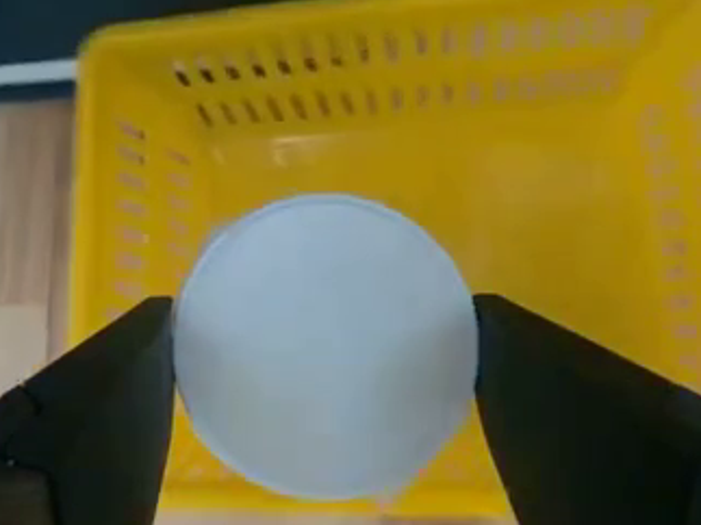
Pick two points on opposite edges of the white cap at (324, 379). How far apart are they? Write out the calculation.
Actual size ≈ 4.5 cm
Edges: (324, 194), (324, 500)
Size in pixels = 500 − 194 = 306 px
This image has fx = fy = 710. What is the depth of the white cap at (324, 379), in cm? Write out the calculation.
Depth = focal length × actual size / size in pixels = 710 × 4.5 / 306 = 10.4 cm
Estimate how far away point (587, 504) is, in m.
0.075
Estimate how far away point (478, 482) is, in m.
0.144
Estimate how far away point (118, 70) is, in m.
0.189
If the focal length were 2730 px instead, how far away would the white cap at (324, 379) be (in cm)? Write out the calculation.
Depth = focal length × actual size / size in pixels = 2730 × 4.5 / 306 = 40.1 cm
